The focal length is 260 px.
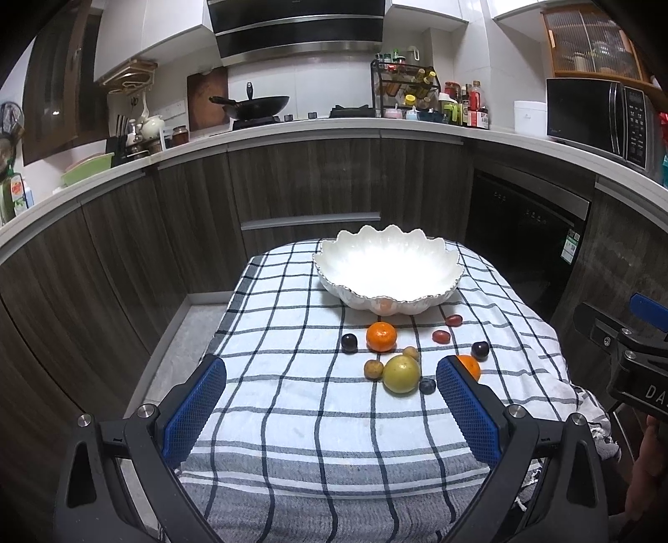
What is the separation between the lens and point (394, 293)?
1.538 feet

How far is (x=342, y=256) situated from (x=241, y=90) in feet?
4.300

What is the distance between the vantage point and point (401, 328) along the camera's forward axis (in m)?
0.399

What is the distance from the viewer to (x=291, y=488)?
0.203 meters

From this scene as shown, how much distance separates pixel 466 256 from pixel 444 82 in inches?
45.80

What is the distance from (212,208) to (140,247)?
350 millimetres

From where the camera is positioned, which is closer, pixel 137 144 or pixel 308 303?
pixel 308 303

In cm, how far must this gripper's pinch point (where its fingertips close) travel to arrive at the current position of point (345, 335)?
23.2

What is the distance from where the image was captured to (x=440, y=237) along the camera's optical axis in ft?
3.525

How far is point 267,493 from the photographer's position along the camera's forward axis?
0.201m

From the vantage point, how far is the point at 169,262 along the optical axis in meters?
1.026

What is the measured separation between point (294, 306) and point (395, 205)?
2.394 feet

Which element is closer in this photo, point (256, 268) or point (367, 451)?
point (367, 451)

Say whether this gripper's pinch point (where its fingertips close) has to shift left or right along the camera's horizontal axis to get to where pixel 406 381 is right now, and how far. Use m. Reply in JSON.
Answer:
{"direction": "right", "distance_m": 0.089}

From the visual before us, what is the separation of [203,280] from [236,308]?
84.7cm

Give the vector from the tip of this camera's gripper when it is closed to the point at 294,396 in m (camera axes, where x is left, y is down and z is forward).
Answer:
(0.046, 0.106, 0.170)

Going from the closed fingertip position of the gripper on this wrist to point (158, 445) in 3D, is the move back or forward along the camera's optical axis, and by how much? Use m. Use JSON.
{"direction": "back", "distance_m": 0.079}

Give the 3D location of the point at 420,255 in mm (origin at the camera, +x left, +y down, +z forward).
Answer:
(-196, -63, 539)

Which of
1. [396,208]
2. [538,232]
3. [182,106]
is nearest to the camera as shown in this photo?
[538,232]

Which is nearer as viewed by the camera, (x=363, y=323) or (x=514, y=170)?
(x=363, y=323)

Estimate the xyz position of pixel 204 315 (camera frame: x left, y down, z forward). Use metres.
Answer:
(0.639, 0.156, 1.178)

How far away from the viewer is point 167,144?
1111 millimetres

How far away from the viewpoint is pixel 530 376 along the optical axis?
26.5 centimetres

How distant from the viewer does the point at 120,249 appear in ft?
2.257

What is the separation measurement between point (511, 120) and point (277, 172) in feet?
3.476

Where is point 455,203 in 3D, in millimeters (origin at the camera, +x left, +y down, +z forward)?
(-540, -354, 985)

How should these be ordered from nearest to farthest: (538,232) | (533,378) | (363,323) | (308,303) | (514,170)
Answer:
(533,378)
(363,323)
(308,303)
(538,232)
(514,170)
